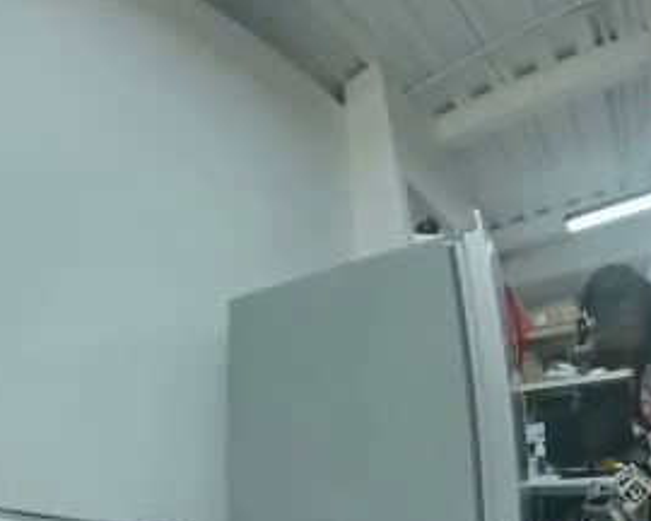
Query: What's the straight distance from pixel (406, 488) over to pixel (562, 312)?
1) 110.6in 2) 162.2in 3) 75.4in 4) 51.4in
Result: 1
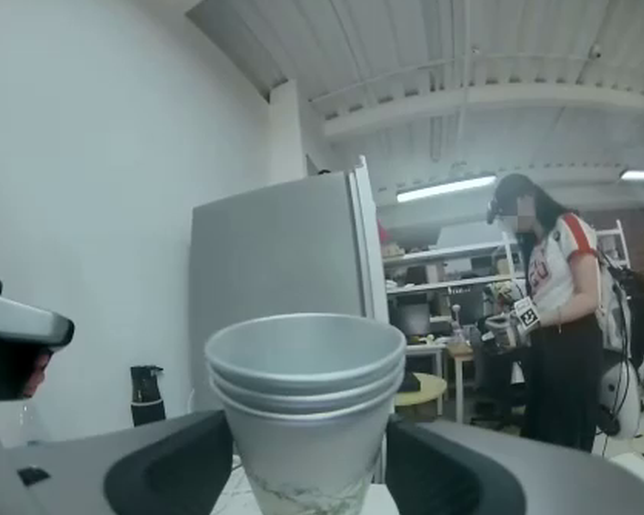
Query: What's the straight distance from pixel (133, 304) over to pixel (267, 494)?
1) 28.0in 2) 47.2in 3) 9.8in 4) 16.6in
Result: 1
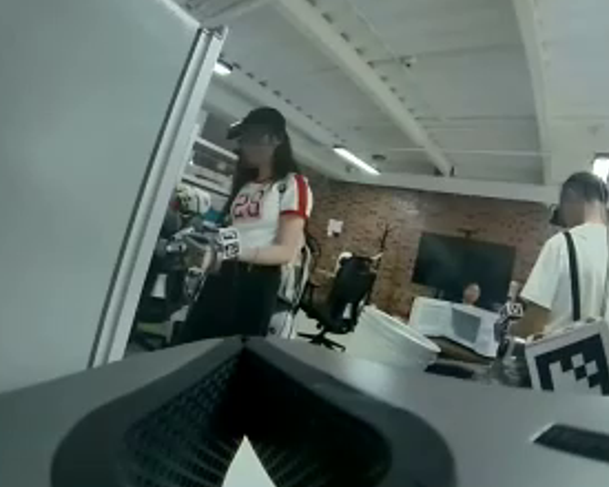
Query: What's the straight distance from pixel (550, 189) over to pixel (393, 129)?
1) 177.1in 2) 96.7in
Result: 2
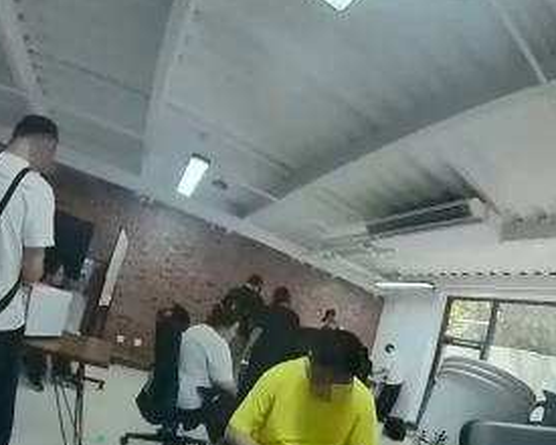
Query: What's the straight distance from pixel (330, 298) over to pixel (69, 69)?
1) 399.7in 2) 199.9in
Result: 2
